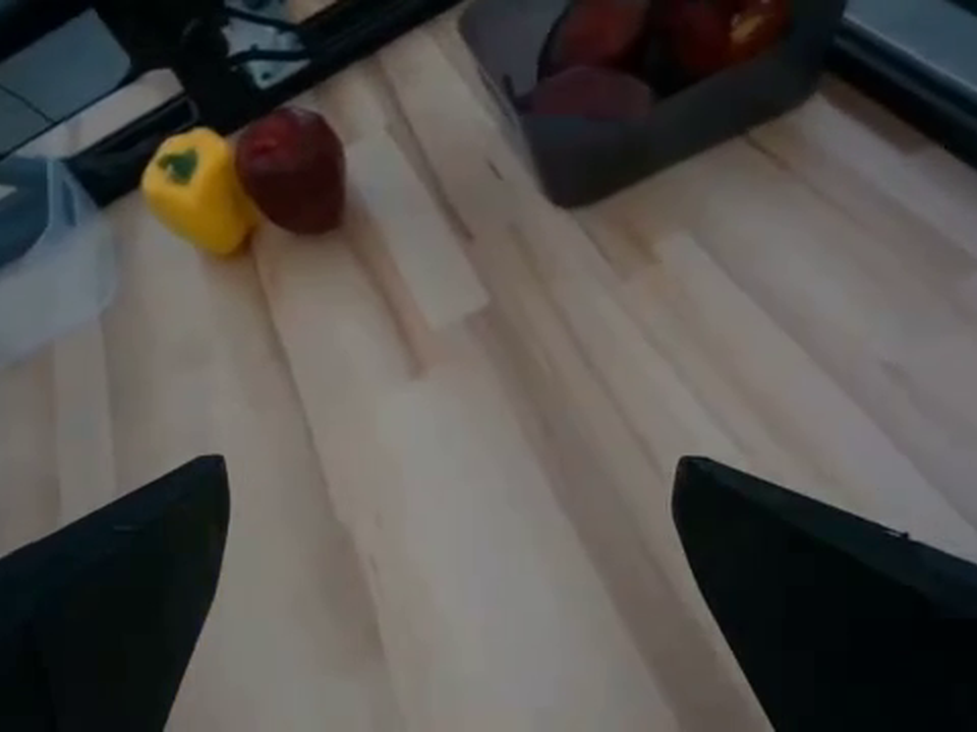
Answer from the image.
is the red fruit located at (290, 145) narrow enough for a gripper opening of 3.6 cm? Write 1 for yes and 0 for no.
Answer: 0
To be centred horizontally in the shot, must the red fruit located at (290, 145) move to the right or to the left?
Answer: right
